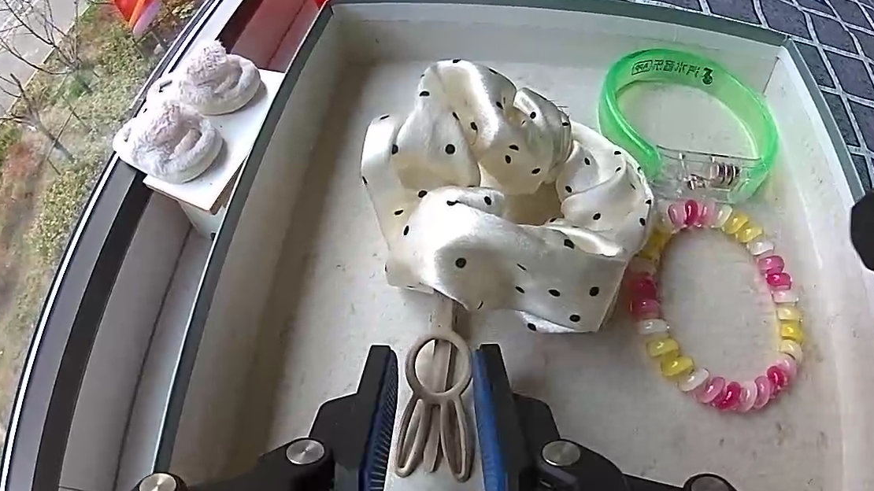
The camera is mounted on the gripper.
- Measured side to side, is the scrunchie at pixel <460, 179> larger than 100 millimeters?
= no
